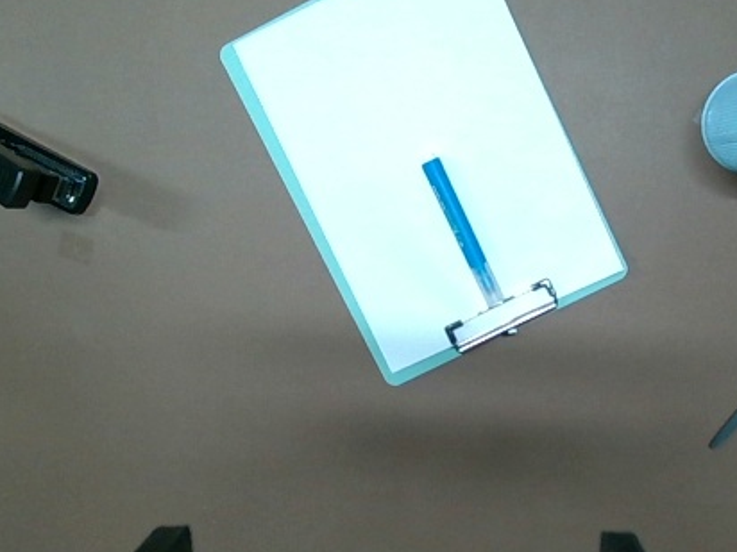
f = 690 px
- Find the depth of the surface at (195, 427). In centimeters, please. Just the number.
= 61.2
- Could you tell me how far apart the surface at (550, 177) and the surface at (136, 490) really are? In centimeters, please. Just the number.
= 44.6
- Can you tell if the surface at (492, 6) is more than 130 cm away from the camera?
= No
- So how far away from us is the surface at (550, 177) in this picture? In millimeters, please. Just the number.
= 547
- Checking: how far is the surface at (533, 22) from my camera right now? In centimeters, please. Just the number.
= 53.8
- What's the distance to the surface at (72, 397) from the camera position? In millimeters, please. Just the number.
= 625
